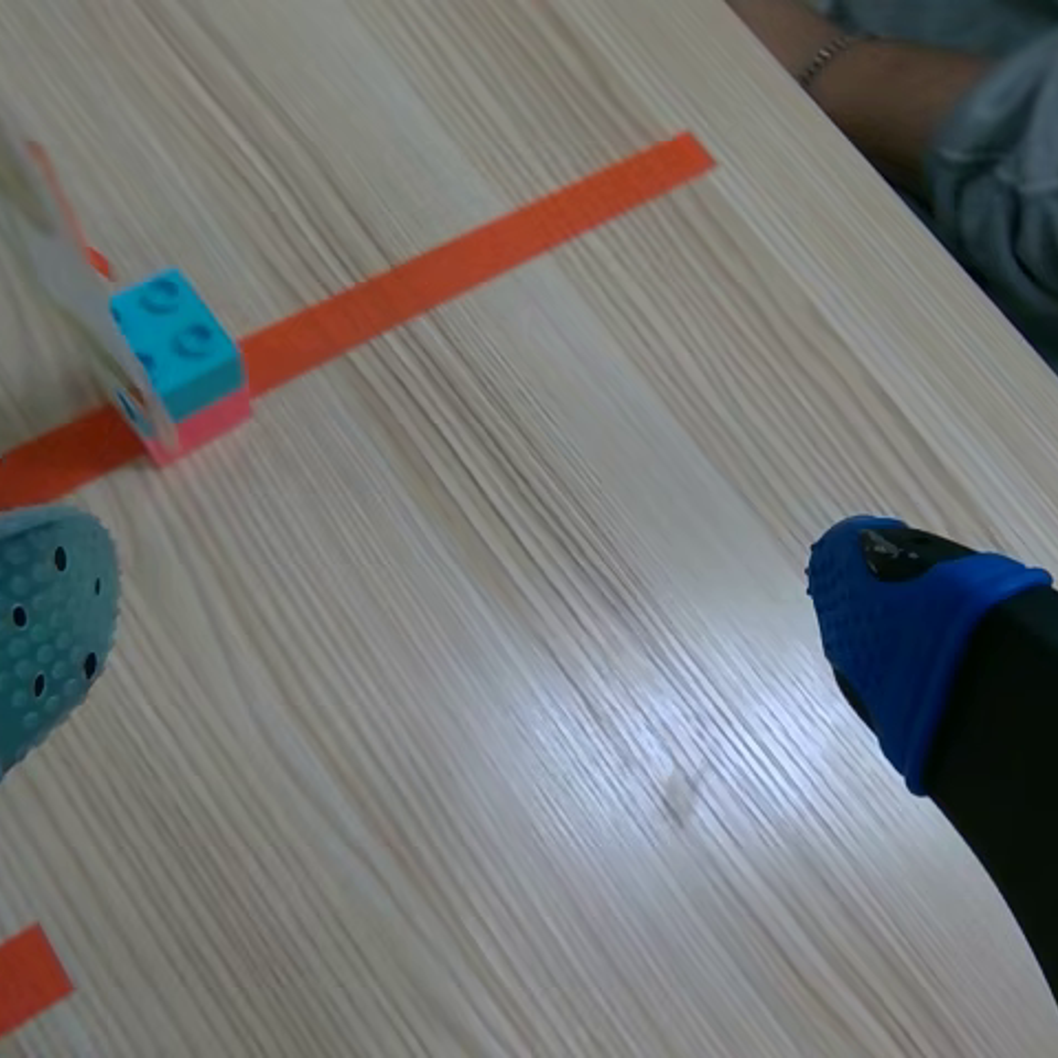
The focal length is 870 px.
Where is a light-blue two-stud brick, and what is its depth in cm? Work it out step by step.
Position in the image: (190, 358)
Opposite edges: (144, 280), (215, 402)
Size in the image = √((215 - 144)² + (402 - 280)²) = 141 px
True size ≈ 3.8 cm
Depth = focal length · true size / size in the image = 870 · 3.8 / 141 = 23.4 cm
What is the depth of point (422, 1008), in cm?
22.0
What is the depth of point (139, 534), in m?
0.245
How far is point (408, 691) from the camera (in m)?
0.247
